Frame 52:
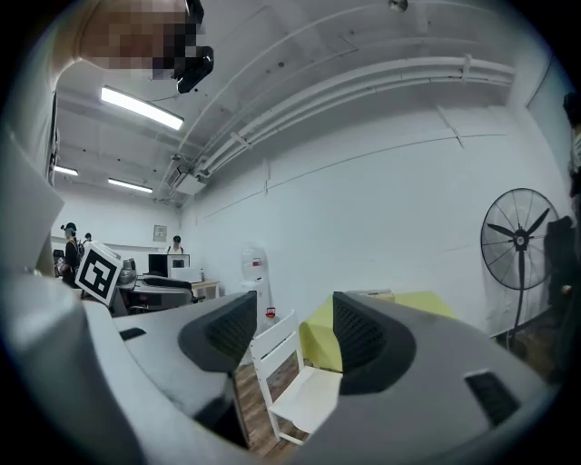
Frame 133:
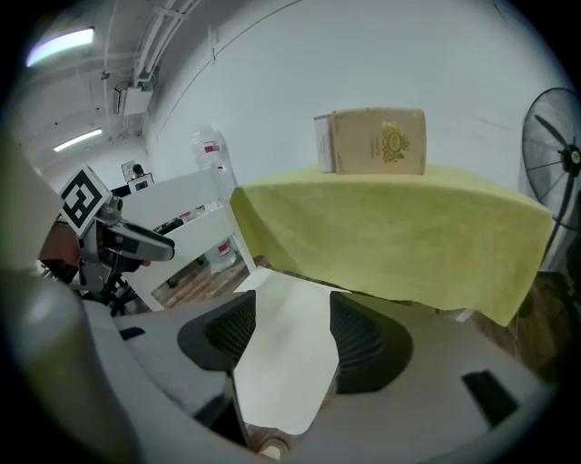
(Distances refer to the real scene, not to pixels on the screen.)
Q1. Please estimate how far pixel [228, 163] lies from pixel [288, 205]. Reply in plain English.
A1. The distance is about 1.37 m.

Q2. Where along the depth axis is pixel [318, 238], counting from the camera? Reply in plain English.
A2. About 0.36 m from the camera.

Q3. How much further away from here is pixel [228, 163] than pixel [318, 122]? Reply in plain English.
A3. 1.00 m farther.

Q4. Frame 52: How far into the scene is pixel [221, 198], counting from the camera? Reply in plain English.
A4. 2.94 m from the camera.

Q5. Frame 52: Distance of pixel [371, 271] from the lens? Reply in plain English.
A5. Its depth is about 1.21 m.

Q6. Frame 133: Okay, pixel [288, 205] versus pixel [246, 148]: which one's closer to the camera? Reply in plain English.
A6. It looks like pixel [288, 205] is nearer.

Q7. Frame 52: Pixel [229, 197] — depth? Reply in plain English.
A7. The camera is 2.73 m from pixel [229, 197].

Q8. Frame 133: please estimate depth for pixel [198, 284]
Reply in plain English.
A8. Around 1.23 m.

